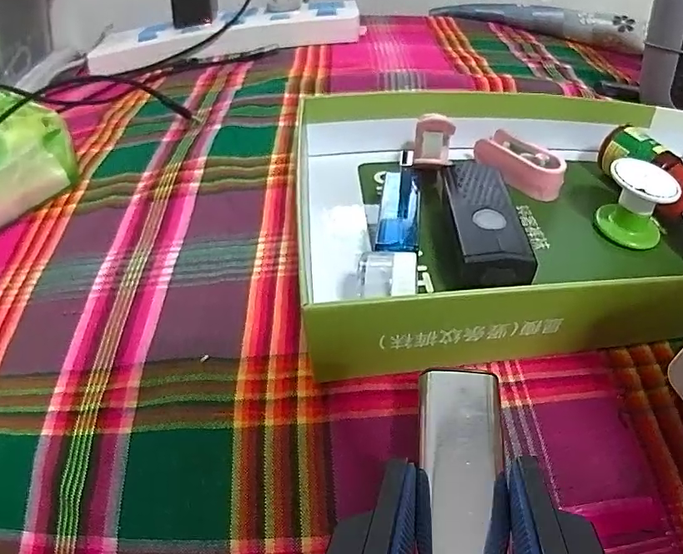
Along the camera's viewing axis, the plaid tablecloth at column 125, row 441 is 15.1 cm out.
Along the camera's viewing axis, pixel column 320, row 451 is 14.5 cm out.
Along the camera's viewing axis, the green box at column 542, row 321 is 14.9 cm out.
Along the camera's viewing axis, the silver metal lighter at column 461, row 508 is 10.4 cm out.
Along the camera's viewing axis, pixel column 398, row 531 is 8.8 cm out.
